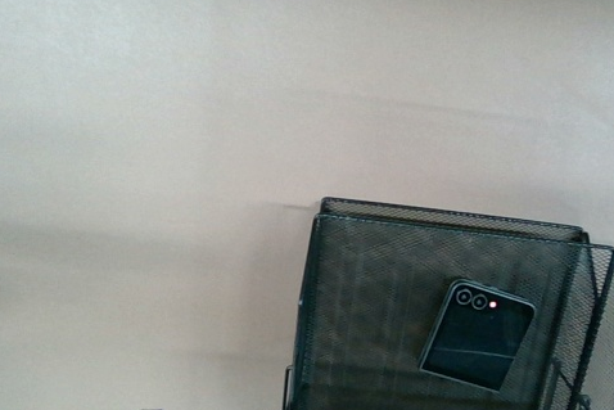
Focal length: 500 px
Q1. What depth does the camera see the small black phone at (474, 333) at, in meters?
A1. 0.407 m or so.

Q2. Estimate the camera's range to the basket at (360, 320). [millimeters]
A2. About 479 mm from the camera.

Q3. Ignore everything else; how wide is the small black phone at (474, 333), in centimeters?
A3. Approximately 7.4 cm.

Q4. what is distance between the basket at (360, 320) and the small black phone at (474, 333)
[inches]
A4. I'd say 4.6 in.

